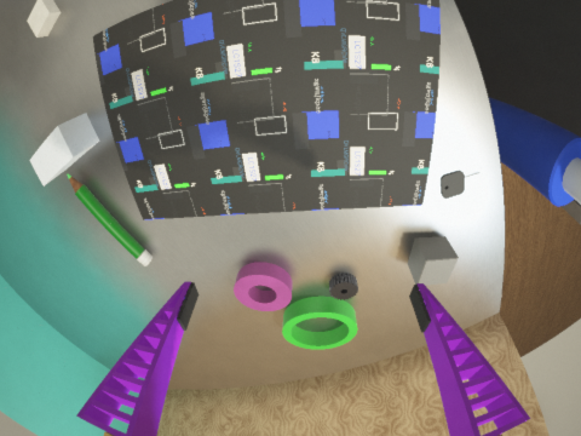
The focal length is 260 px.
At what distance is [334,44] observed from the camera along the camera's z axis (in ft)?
0.421

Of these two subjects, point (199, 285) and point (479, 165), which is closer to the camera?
point (479, 165)

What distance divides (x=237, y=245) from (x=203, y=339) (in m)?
0.239

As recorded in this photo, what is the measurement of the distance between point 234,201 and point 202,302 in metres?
0.198

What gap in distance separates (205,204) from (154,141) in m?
0.064

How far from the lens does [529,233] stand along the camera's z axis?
113.2 centimetres

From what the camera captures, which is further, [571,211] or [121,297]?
[571,211]

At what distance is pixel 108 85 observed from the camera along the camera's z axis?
143 mm

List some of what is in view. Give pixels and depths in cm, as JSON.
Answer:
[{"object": "book", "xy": [272, 104], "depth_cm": 15.3}, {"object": "gear", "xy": [343, 286], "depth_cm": 27.1}, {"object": "key", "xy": [455, 183], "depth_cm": 20.5}, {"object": "block", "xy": [432, 260], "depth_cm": 21.7}, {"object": "marker", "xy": [109, 222], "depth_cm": 24.3}]

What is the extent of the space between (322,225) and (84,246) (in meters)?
0.331

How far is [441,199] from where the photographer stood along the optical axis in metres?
0.219

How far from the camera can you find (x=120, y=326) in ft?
1.345

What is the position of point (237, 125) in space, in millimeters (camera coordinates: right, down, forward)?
(-35, -61, 161)

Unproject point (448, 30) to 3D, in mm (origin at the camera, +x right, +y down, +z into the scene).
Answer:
(118, -144, 135)

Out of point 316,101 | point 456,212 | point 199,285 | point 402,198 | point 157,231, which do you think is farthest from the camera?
point 199,285

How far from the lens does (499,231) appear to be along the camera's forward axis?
23.7 centimetres

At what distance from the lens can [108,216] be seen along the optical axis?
243mm

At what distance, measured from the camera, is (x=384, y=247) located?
256 mm
